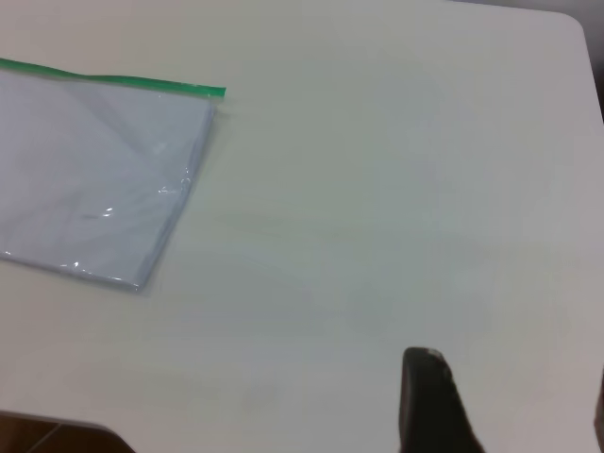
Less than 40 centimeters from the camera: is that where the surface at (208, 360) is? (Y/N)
N
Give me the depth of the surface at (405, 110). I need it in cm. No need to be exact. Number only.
64
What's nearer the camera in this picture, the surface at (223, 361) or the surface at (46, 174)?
surface at (223, 361)
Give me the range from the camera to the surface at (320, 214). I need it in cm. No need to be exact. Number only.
57
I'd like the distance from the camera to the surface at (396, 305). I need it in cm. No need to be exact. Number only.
52
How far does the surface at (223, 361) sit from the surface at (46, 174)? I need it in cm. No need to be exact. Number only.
27
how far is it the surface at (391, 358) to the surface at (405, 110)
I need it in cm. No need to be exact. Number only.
29
